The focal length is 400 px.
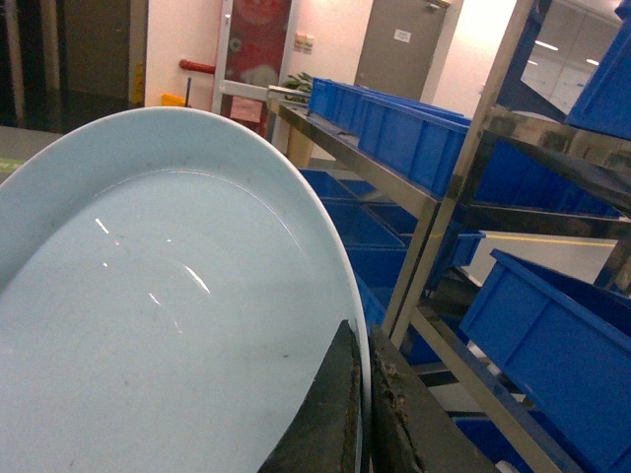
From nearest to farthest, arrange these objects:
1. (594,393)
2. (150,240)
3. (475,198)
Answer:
(150,240) → (594,393) → (475,198)

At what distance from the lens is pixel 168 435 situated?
0.375ft

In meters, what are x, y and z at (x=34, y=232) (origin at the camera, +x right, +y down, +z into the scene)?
(-0.108, -0.005, 0.148)

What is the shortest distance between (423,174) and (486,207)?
0.527 feet

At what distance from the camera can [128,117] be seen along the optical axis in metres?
0.14

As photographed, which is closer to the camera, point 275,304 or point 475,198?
point 275,304

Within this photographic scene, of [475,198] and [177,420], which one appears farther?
[475,198]

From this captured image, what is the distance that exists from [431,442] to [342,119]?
1703 mm

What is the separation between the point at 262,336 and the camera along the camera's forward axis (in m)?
0.12

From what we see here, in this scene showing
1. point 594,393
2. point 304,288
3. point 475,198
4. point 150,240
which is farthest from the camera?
point 475,198

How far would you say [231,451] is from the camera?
0.353 feet

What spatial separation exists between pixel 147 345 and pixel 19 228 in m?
0.07

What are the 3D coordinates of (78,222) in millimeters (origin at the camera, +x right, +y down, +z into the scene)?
(-93, -9, 151)

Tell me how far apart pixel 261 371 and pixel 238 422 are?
0.01 meters

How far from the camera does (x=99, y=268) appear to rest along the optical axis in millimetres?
143

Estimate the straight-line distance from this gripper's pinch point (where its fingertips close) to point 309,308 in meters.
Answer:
0.01

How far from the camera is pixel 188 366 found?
120 millimetres

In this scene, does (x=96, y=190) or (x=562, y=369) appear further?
(x=562, y=369)

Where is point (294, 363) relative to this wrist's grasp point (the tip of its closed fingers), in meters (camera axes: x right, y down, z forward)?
(-0.016, 0.007, 0.000)

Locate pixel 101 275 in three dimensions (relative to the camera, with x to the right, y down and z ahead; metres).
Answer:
(-0.079, 0.011, 0.142)

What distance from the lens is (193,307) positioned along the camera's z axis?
0.13 meters

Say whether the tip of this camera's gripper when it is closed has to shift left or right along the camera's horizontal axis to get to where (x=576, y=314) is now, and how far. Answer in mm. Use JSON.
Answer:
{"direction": "right", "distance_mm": 377}

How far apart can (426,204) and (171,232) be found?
765 mm

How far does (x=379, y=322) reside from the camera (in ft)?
3.52

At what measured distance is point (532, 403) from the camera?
649 millimetres

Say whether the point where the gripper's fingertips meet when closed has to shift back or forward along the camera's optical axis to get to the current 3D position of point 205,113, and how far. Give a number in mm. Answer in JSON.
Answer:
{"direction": "forward", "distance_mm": 23}

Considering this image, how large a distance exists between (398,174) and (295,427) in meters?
0.96
